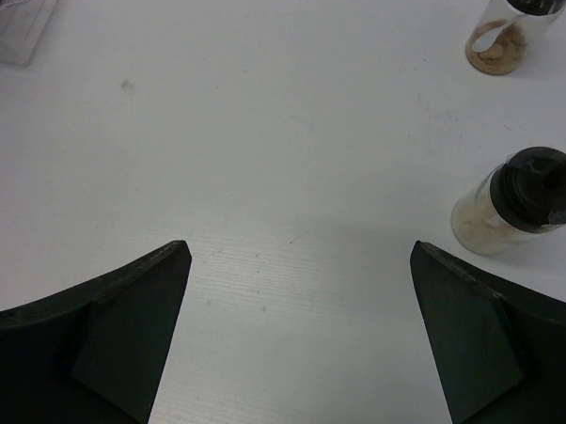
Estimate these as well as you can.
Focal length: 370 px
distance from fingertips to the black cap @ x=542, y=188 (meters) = 0.20
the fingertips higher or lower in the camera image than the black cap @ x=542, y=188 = lower
